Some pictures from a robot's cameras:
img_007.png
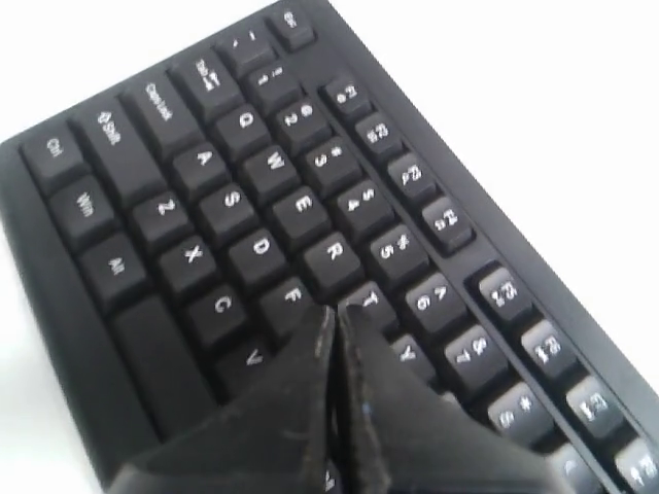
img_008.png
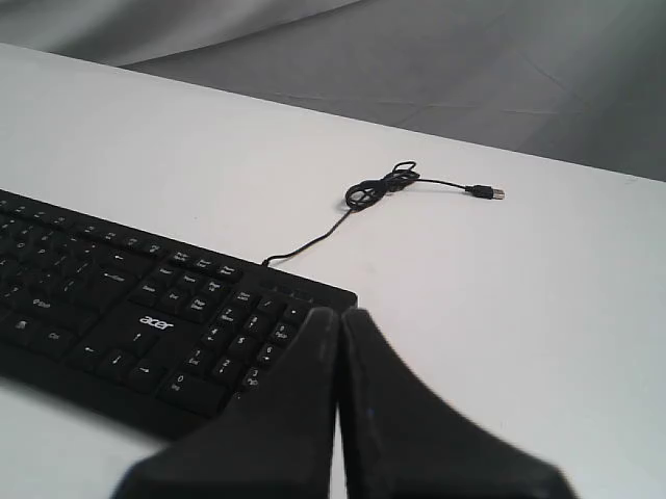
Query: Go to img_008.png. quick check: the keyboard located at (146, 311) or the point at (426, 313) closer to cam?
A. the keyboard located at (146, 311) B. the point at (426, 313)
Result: A. the keyboard located at (146, 311)
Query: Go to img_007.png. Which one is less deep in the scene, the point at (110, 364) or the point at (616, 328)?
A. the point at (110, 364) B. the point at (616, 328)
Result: A. the point at (110, 364)
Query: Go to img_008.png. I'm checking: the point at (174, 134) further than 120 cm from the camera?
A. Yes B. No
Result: B. No
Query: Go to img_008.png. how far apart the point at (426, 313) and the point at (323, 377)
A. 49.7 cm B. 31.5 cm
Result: B. 31.5 cm
